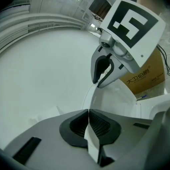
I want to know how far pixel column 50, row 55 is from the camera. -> Estimated at 523 millimetres.
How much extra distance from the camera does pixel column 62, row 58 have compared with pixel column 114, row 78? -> Estimated 472 millimetres.
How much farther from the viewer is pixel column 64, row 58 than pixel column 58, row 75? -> Approximately 118 millimetres.
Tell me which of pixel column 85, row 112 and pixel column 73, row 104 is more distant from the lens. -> That's pixel column 73, row 104.
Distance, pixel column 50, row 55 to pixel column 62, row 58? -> Somewhere around 167 millimetres.
